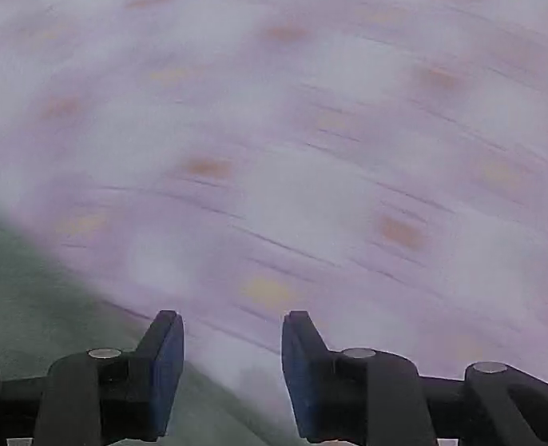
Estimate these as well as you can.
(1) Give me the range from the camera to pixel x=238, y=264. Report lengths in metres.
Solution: 0.194 m
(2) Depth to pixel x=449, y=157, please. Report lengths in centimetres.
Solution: 24.1 cm
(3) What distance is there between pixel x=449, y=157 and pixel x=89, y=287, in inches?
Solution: 6.0 in
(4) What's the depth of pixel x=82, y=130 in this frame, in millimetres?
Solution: 227 mm
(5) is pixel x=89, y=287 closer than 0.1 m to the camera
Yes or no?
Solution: No
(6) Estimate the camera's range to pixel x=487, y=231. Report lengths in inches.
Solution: 8.7 in
